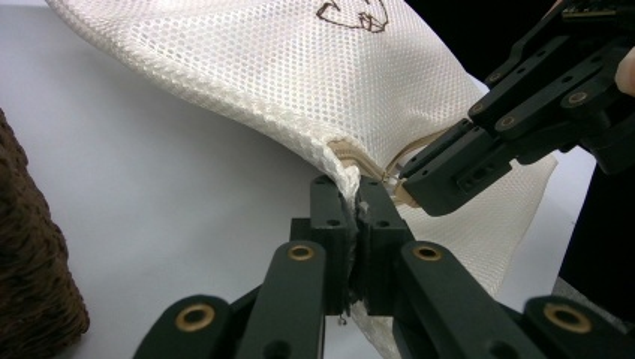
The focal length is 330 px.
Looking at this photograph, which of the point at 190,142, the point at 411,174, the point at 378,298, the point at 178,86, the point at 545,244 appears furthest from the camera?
the point at 545,244

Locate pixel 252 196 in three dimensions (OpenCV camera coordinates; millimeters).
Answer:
(-36, 9, 180)

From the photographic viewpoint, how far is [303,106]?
160 millimetres

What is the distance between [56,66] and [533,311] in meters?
0.256

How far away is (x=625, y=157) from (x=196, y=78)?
163 millimetres

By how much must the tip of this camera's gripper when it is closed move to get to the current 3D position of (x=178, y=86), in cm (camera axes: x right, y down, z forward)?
(-6.0, -4.1, 0.4)

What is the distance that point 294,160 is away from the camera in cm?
21.2

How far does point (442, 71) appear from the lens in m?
0.223

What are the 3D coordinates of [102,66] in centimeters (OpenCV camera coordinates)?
(-13.9, -7.3, 20.9)

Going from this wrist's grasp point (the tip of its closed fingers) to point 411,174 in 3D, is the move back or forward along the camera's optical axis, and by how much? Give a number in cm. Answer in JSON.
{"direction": "forward", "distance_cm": 3.3}

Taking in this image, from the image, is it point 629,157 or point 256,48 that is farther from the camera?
point 256,48

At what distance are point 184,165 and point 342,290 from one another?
0.132 metres

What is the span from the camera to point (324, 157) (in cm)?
9.8

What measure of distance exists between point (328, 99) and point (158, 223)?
10.2 cm

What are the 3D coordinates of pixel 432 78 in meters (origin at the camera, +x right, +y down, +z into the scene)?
(0.077, -0.068, 0.218)

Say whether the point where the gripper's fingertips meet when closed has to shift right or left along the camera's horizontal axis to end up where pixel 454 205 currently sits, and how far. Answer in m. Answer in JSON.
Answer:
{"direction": "right", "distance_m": 0.050}

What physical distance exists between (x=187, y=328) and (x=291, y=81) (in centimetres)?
13.5

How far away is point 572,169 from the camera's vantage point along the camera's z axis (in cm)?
36.8

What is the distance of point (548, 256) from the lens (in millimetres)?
241

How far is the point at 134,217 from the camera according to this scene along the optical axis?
14.8 centimetres

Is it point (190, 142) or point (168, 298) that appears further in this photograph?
point (190, 142)

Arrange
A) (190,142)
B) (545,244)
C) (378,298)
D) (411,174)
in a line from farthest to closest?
(545,244)
(190,142)
(411,174)
(378,298)

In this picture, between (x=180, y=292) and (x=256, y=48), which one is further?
(x=256, y=48)

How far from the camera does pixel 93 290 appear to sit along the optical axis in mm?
123

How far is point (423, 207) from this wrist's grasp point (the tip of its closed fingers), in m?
0.049

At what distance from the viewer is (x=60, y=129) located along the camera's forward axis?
166mm

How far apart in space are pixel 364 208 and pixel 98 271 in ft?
0.369
